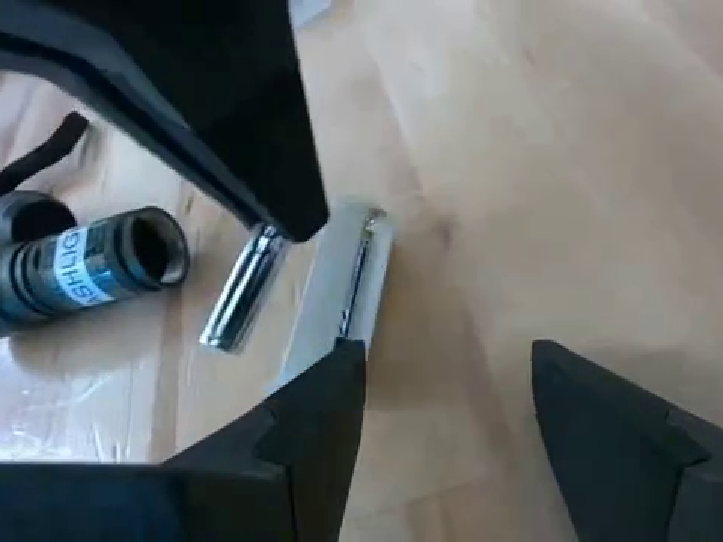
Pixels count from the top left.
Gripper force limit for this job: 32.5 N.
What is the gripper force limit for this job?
The gripper force limit is 32.5 N.
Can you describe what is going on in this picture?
Dark gripper parts reach over a light wooden surface, with two jaws at the bottom and another dark piece coming in from the top. A shiny metal cylinder sits at the tip of the upper piece, next to a pale block with a narrow slot or rod along it. On the left is a dark tube with a white printed label.
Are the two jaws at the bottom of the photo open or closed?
Open
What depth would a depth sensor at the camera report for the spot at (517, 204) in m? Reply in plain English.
Depth: 0.130 m.
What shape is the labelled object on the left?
It is a cylinder, like a tube with a round opening at its end.
